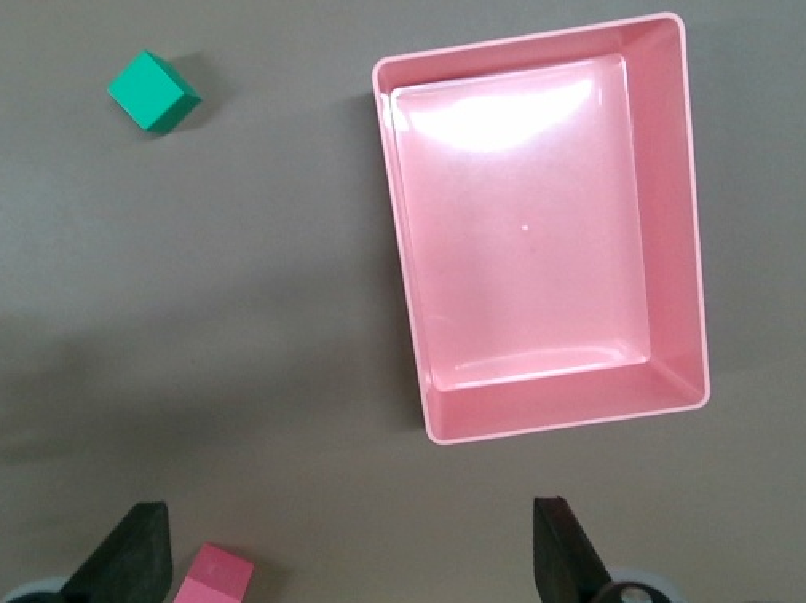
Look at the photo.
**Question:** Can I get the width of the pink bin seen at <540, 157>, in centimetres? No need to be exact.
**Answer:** 26 cm

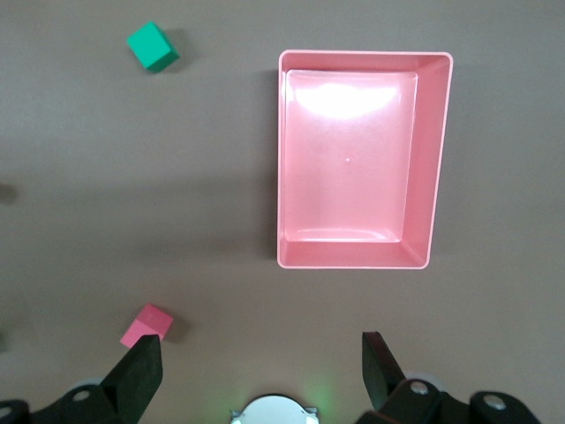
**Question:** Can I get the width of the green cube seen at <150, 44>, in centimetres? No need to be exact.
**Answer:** 5 cm

